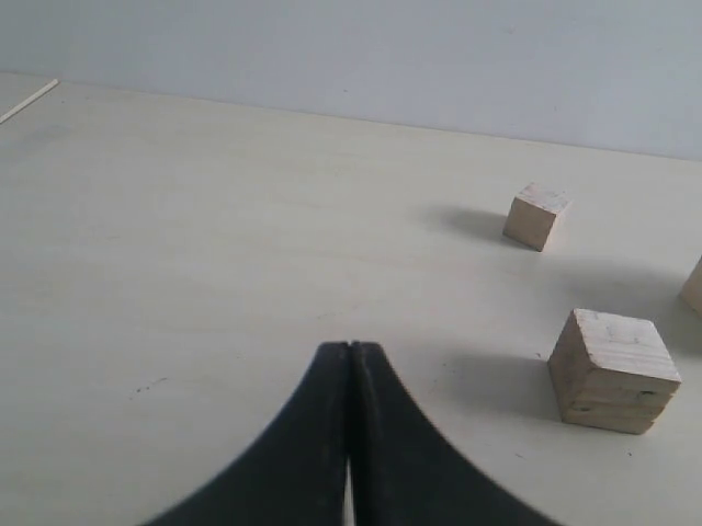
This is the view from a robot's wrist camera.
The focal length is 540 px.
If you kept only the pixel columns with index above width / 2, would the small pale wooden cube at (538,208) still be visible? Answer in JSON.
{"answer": "yes"}
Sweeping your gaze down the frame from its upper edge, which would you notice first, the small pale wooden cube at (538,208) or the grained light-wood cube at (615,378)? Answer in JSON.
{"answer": "the small pale wooden cube"}
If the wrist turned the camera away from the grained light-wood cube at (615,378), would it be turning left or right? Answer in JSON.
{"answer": "left"}
